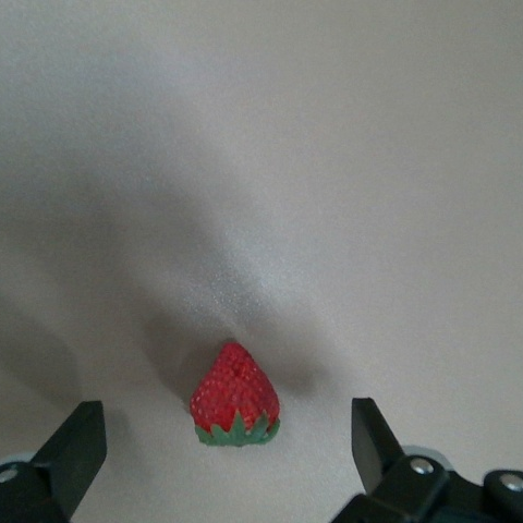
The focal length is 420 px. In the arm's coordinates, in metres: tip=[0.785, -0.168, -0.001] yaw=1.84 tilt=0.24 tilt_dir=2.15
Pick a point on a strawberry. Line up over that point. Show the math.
Strawberry: at (235, 408)
Spot straight below the gripper: (228, 416)
Gap right in the picture ≈ -0.002 m
Gap up in the picture ≈ 0.014 m
Picture right, in the arm's axes = (cos(yaw), sin(yaw)) = (cos(1.84), sin(1.84)) = (-0.266, 0.964)
Picture up, in the arm's axes = (-sin(yaw), cos(yaw)) = (-0.964, -0.266)
Move = gap right * picture right + gap up * picture up = -0.002 * (-0.266, 0.964) + 0.014 * (-0.964, -0.266) = (-0.013, -0.006) m
Goal = tip + move = (0.785, -0.168) + (-0.013, -0.006) = (0.772, -0.174) m
Length of the move = sqrt((-0.013)^2 + (-0.006)^2) = 0.014 m
Lined up before moving (within 0.02 m)? 0.014 < 0.02, so yes
